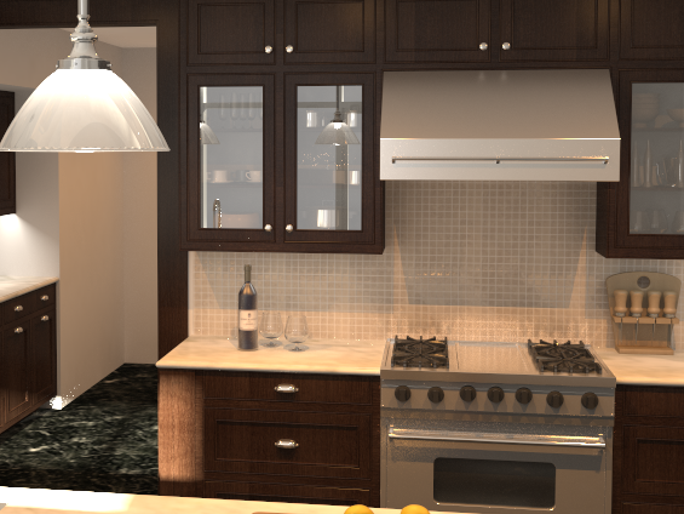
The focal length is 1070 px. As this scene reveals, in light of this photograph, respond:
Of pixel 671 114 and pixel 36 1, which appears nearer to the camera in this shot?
pixel 671 114

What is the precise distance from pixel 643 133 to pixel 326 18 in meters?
1.41

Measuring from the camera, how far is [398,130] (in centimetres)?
435

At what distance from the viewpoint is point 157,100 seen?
498cm

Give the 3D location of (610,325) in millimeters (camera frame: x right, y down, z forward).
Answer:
(1193, 301, 4918)

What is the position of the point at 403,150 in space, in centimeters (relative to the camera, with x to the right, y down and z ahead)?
(25, -43, 432)

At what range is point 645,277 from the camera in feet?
16.0

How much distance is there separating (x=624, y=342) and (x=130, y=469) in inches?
109

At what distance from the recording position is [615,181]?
4.27m

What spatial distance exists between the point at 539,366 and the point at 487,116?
40.4 inches

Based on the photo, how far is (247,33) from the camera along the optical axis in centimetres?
462

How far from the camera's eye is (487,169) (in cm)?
430

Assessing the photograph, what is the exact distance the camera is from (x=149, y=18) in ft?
16.2

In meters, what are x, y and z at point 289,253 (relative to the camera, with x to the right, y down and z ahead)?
(-0.25, -0.02, 5.01)

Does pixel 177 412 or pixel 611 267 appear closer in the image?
pixel 177 412

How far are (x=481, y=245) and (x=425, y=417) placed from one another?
94 centimetres

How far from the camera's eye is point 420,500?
4.44 metres

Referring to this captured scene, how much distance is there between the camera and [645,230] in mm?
4575

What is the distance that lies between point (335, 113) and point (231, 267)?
928mm

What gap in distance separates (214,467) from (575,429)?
4.84 ft

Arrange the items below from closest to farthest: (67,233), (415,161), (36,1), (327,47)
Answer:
(415,161) → (327,47) → (36,1) → (67,233)

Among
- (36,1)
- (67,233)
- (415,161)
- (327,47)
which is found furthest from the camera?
(67,233)
